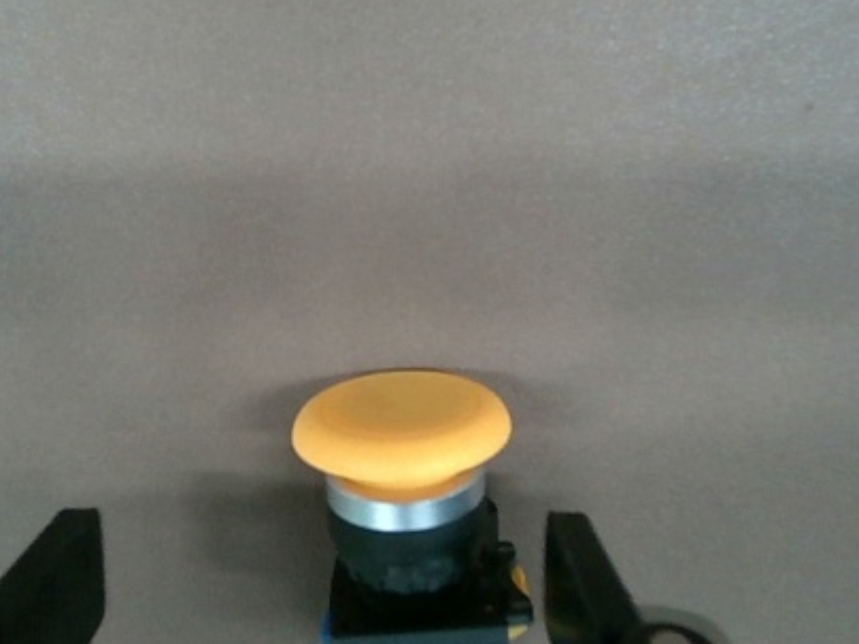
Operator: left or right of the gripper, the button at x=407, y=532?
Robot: right
